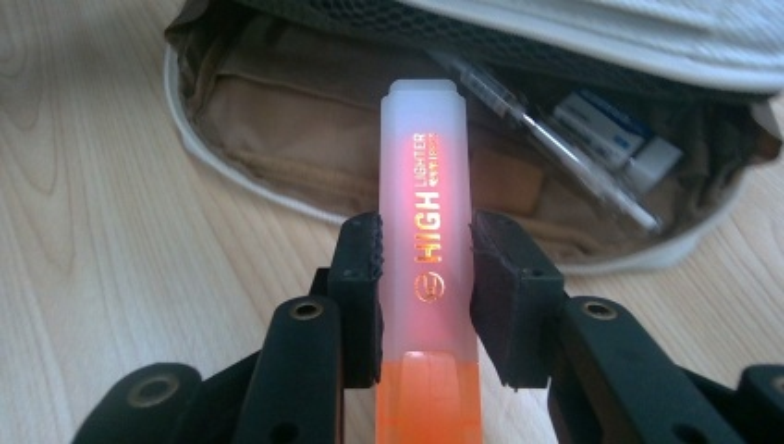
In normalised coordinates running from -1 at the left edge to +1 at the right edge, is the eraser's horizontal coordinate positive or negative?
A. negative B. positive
B
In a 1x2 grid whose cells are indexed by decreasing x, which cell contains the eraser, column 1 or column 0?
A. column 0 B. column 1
A
